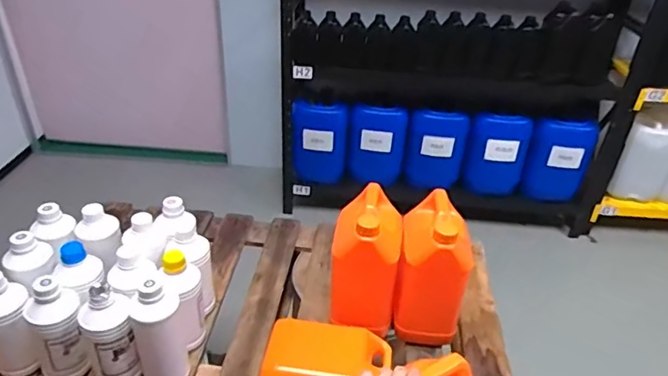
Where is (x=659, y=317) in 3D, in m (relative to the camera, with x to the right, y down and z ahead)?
(1.555, 0.618, 2.427)

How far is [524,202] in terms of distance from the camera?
256.9 centimetres

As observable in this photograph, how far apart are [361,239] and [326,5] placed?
148.1 centimetres

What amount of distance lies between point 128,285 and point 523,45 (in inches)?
74.62

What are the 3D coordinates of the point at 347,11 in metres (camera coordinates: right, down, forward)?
(0.057, -0.755, 2.179)

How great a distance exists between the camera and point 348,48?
2229mm

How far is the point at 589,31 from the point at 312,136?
1.25 meters

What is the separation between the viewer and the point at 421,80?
2.34 metres

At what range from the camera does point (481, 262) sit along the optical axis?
1349 mm

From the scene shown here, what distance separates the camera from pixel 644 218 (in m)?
2.50

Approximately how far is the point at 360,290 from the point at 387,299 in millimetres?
60

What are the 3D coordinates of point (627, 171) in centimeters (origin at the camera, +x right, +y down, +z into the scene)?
(141.6, -7.9, 245.1)

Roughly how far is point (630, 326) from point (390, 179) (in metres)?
1.38

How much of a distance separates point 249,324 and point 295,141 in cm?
139.5

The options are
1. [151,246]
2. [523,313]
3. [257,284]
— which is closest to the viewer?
[151,246]

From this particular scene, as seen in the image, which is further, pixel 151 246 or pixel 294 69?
pixel 294 69

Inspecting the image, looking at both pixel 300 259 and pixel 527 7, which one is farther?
pixel 527 7

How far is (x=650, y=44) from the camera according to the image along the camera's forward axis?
6.825ft

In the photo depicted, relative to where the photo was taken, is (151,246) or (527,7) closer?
(151,246)

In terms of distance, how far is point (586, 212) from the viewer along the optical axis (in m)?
2.48

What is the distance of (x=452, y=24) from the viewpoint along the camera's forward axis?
2.19 metres

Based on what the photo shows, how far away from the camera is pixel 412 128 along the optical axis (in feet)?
7.71

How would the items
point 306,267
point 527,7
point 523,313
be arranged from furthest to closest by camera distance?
point 523,313, point 527,7, point 306,267
